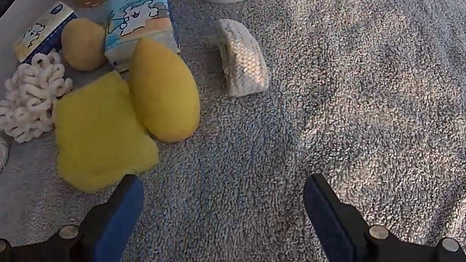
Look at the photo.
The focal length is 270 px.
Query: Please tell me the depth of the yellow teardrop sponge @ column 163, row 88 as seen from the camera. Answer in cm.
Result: I'd estimate 14.4 centimeters.
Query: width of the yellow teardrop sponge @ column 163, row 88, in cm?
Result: The yellow teardrop sponge @ column 163, row 88: about 3.7 centimeters.
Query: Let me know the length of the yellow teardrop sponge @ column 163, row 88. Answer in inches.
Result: It's 2.3 inches long.
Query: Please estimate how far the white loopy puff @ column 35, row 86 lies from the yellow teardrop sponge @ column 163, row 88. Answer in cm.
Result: Estimated: 10.6 centimeters.
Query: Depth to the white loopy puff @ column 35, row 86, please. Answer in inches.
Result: Looks like 6.4 inches.
